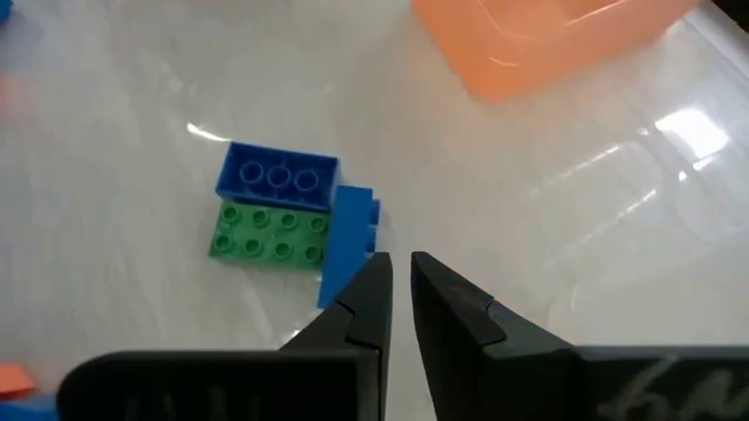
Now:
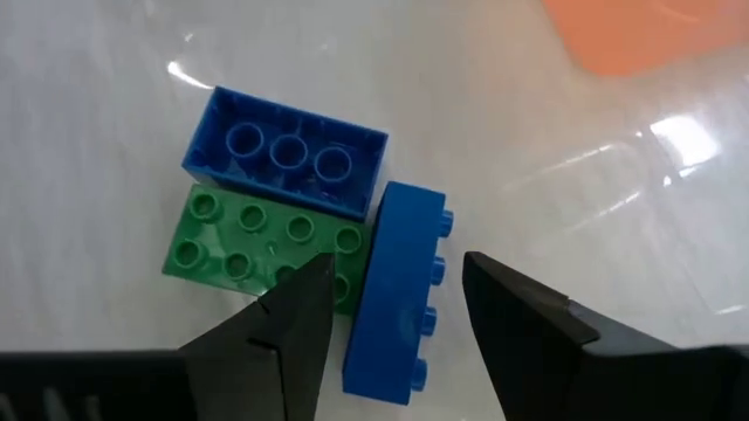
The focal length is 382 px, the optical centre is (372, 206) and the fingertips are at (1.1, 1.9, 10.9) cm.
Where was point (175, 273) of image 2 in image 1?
[216, 255]
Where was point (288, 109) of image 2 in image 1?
[276, 150]
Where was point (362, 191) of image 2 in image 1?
[324, 194]
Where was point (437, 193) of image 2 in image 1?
[367, 189]
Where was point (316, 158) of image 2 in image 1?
[295, 178]
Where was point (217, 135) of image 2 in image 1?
[234, 170]
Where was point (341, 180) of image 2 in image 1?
[311, 189]
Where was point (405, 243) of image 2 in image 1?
[351, 218]
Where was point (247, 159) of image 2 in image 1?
[254, 184]
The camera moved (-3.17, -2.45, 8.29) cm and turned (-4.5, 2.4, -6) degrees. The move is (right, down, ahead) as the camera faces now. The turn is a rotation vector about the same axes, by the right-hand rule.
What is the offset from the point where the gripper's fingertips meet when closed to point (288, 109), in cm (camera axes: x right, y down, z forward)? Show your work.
In image 1: (276, 150)
Lens distortion: small
Without the rotation = (276, 150) rotated by (4.5, -2.4, 6) degrees = (265, 107)
Parallax in x = 265 - 288 = -23 px
Pixels from centre = 265 - 372 = -107 px
Depth = (focal length * move right - pixels from centre * move ahead) / parallax = (382 * (-3.17) - (-107) * 8.29) / (-23) = (-1210.94 - (-887.03)) / (-23) = -323.91 / (-23) = 14.1 cm
Right of the camera = (x - centre x) * depth / focal length = (288 - 372) * 14.1 / 382 = -3.1 cm
Down from the camera = (y - centre y) * depth / focal length = (109 - 206) * 14.1 / 382 = -3.6 cm
From the fingertips = (right, down, depth) - fingertips = (-3.1, -3.6, 14.1) - (1.1, 1.9, 10.9) = (-4.2, -5.5, 3.2) cm
Between the fingers? no
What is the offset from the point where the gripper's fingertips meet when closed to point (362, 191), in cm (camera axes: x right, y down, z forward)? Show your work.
In image 1: (324, 194)
Lens distortion: small
Without the rotation = (324, 194) rotated by (4.5, -2.4, 6) degrees = (310, 158)
Parallax in x = 310 - 362 = -52 px
Pixels from centre = 310 - 372 = -62 px
Depth = (focal length * move right - pixels from centre * move ahead) / parallax = (382 * (-3.17) - (-62) * 8.29) / (-52) = (-1210.94 - (-513.98)) / (-52) = -696.96 / (-52) = 13.4 cm
Right of the camera = (x - centre x) * depth / focal length = (362 - 372) * 13.4 / 382 = -0.4 cm
Down from the camera = (y - centre y) * depth / focal length = (191 - 206) * 13.4 / 382 = -0.5 cm
From the fingertips = (right, down, depth) - fingertips = (-0.4, -0.5, 13.4) - (1.1, 1.9, 10.9) = (-1.5, -2.4, 2.5) cm
Between the fingers? no
